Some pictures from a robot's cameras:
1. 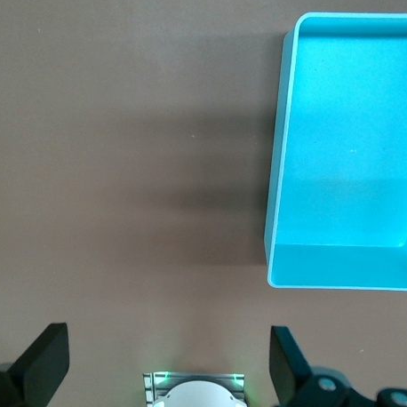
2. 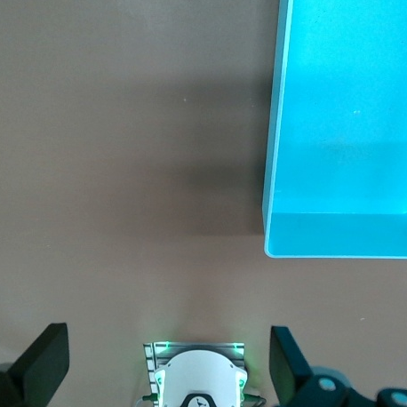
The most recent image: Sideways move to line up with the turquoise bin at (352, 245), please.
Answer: Roughly 0.22 m to the right for the turquoise bin at (352, 245).
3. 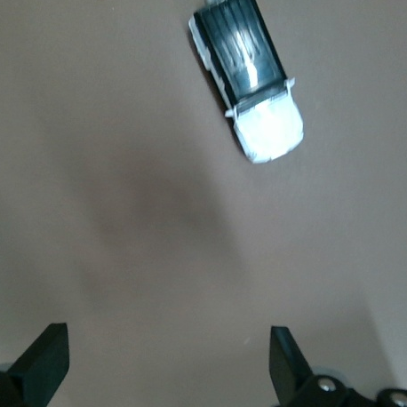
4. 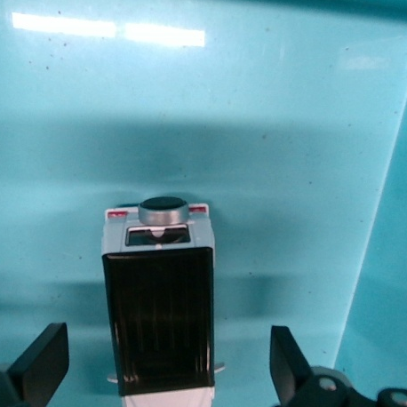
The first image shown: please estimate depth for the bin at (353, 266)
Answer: It's 0.49 m away.
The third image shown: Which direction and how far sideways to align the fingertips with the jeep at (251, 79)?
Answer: It's 0.05 m to the right.
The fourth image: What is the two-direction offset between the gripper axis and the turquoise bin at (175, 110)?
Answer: 0.00 m to the right and 0.11 m up, then it's aligned.
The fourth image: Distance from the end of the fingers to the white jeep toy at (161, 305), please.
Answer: About 0.03 m from the white jeep toy at (161, 305).
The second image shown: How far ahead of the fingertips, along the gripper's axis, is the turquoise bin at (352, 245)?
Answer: The turquoise bin at (352, 245): 0.28 m.
